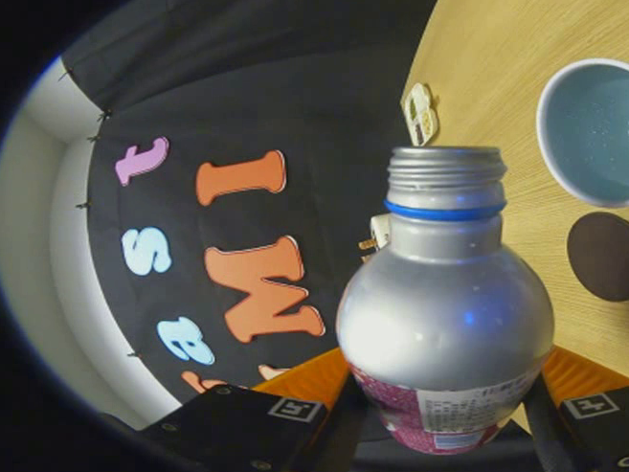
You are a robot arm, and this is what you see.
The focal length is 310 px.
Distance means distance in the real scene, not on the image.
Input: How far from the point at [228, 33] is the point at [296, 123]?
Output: My estimate is 34 centimetres.
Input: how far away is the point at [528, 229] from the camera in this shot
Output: The camera is 22 centimetres from the point at [528, 229].
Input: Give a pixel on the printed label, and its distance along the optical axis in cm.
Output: [453, 417], 8 centimetres
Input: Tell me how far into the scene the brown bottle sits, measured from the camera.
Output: This photo doesn't show any brown bottle.
